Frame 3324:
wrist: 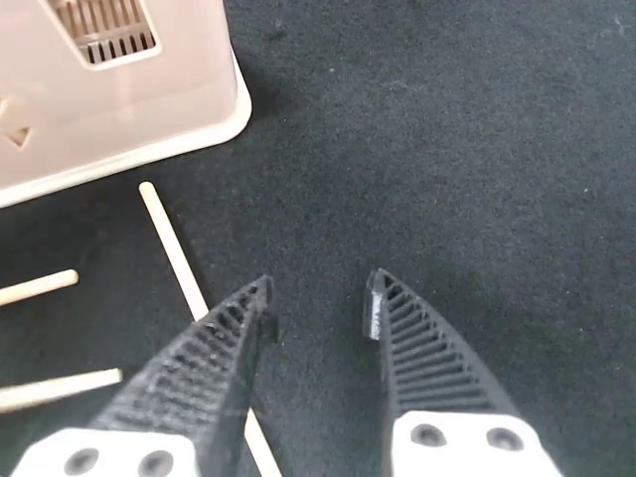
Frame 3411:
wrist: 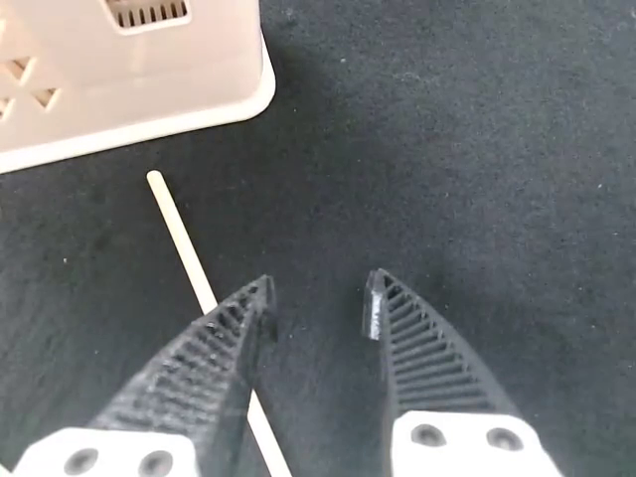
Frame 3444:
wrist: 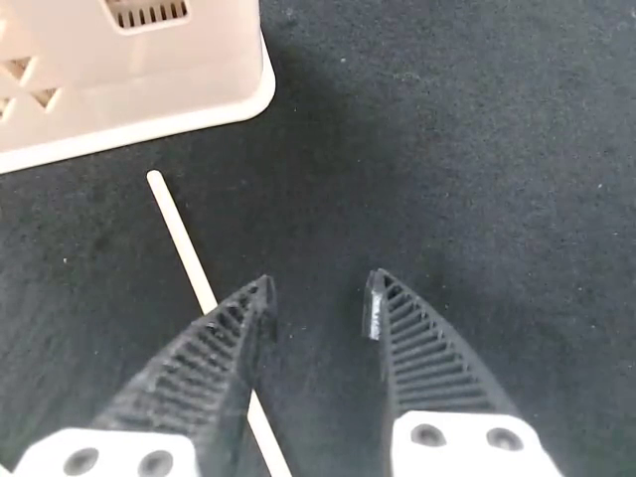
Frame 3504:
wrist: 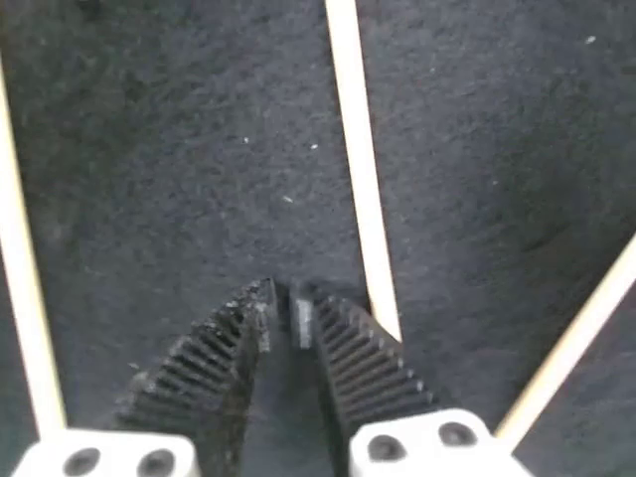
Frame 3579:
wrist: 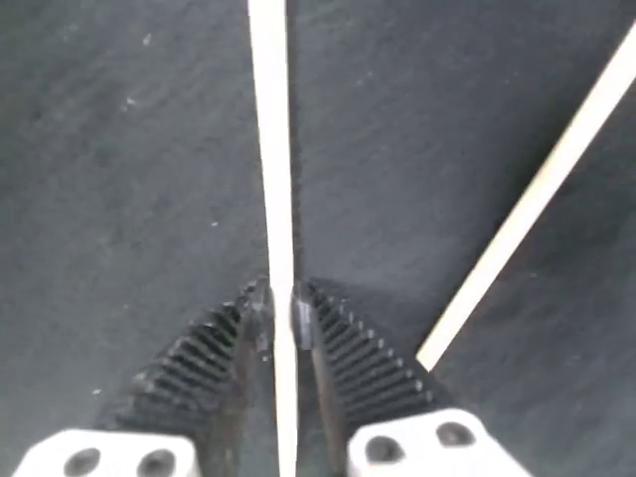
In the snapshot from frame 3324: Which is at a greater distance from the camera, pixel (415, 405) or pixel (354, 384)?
Depth comparison of pixel (415, 405) and pixel (354, 384): the farther is pixel (354, 384).
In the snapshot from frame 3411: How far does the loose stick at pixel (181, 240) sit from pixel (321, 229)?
Pixel (321, 229) and the loose stick at pixel (181, 240) are 2.2 in apart.
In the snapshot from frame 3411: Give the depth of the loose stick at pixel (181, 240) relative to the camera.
The camera depth at the loose stick at pixel (181, 240) is 6.9 in.
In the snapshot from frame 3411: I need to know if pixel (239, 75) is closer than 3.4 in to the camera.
Nope
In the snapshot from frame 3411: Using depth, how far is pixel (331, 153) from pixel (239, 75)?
Measured point to point, pixel (331, 153) and pixel (239, 75) are 1.9 in apart.
